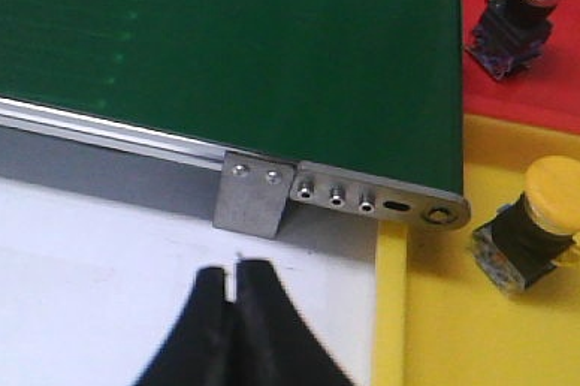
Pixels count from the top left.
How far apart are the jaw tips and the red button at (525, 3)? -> Distance from the fingertips to the red button at (525, 3): 36.3 centimetres.
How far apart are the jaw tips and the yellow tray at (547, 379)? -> Distance from the fingertips to the yellow tray at (547, 379): 29.6 centimetres.
